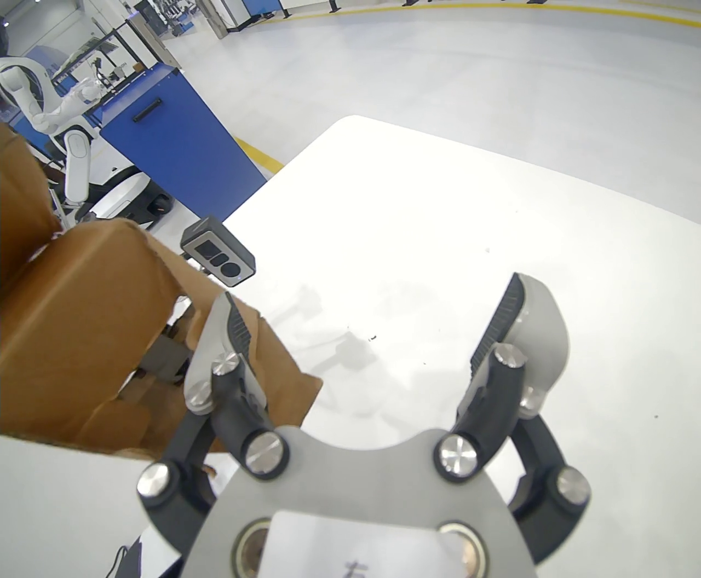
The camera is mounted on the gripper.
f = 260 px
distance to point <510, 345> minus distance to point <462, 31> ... -2.1 meters
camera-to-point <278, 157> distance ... 2.0 meters
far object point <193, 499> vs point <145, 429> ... point <145, 429>
